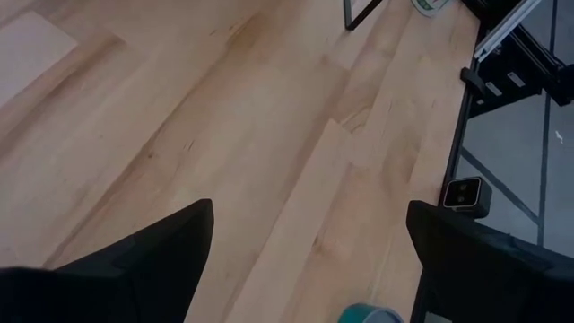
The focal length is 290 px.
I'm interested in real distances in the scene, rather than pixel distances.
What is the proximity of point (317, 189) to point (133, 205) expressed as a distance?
17.6 centimetres

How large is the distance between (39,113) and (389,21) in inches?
17.96

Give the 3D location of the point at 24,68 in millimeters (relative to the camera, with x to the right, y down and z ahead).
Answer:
(-205, -74, 223)

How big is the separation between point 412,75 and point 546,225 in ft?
7.994

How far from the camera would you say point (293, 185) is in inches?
11.94

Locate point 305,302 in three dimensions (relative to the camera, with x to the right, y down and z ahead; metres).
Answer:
(0.016, 0.133, 0.278)

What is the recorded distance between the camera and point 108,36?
25.7cm

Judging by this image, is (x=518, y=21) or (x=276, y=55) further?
(x=518, y=21)

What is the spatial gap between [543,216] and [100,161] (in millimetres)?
2786

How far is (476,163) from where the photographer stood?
6.211 ft

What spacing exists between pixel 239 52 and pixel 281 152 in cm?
11.8

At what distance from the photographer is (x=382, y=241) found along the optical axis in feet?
1.105

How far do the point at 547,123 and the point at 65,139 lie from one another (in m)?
3.340

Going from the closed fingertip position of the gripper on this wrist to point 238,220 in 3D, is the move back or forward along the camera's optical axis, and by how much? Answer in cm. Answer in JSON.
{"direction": "forward", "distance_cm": 15.9}

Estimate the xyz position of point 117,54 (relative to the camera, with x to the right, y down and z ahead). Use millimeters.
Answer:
(-153, -98, 257)

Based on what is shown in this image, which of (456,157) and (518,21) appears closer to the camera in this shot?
(456,157)

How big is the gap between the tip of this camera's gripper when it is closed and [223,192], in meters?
0.174

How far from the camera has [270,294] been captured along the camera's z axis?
0.870ft

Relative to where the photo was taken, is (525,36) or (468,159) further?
(468,159)

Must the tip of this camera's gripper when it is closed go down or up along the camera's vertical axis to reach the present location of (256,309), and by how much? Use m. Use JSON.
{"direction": "down", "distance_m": 0.109}

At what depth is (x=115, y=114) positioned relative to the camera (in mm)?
244

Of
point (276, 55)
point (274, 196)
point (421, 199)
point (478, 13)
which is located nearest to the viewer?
point (274, 196)

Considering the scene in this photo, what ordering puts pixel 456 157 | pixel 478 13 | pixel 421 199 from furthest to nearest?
1. pixel 478 13
2. pixel 456 157
3. pixel 421 199

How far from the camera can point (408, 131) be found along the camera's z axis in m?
0.405

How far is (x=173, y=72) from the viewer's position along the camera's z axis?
0.275 m

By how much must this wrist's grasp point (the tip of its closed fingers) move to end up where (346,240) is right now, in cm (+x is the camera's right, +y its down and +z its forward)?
(5.3, 6.4, 20.6)

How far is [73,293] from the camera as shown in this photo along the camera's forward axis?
0.045 meters
